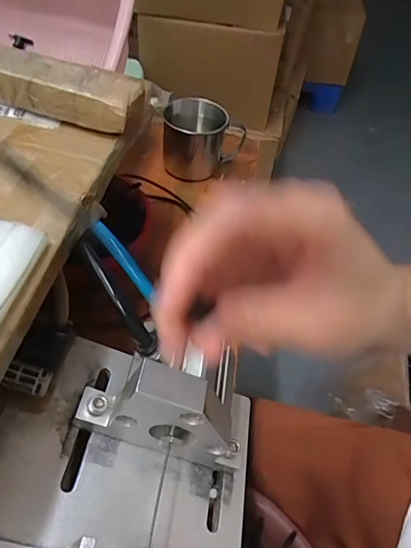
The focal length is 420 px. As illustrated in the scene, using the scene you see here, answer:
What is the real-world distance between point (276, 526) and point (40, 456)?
30.5cm

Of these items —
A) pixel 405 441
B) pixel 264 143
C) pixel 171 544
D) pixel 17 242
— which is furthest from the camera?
pixel 264 143

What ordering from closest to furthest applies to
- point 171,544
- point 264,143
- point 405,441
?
point 171,544 → point 405,441 → point 264,143

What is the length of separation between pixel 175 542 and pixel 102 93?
278 mm

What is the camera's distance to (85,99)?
269 millimetres

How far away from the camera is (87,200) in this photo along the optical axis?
243 millimetres

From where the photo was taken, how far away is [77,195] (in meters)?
0.239

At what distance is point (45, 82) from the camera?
271 millimetres

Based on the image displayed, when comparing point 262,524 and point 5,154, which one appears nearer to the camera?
point 5,154

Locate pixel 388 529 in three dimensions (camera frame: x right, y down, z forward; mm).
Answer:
(168, 234, 386)

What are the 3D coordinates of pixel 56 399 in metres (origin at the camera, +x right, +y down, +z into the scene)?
(-0.090, 0.076, 0.255)

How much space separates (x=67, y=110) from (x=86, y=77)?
3.1 cm

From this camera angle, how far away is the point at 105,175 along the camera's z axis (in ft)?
0.857

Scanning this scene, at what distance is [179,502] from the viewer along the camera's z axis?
25.2cm

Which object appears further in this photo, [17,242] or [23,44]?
[23,44]

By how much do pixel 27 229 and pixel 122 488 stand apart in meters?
0.154

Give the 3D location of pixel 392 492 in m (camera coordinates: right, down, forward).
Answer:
(0.177, 0.207, 0.398)

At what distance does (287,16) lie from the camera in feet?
4.869

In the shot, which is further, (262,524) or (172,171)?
(172,171)

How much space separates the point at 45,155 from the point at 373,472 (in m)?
0.401

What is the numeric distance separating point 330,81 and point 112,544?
7.851 ft

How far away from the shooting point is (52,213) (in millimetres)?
227

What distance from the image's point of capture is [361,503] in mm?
398
